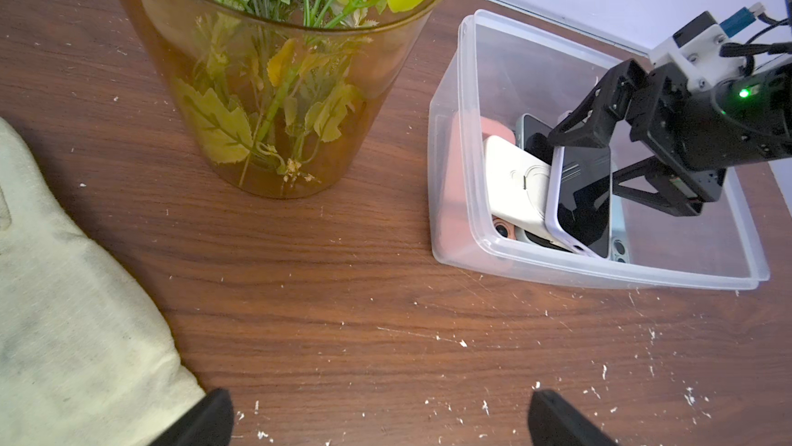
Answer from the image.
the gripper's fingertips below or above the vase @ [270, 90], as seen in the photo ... Below.
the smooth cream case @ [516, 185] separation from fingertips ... 0.251 m.
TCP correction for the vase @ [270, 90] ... Left 0.047 m, up 0.073 m.
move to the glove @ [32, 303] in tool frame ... Left 0.206 m, down 0.038 m, forward 0.080 m.
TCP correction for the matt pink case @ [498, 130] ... Right 0.131 m, up 0.016 m.
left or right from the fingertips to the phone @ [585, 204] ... Right.
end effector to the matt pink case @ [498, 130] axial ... 0.269 m.
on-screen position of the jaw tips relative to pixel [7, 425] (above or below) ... Above.
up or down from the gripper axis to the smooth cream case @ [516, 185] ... Down.
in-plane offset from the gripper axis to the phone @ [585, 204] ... Right 0.213 m, down 0.043 m.
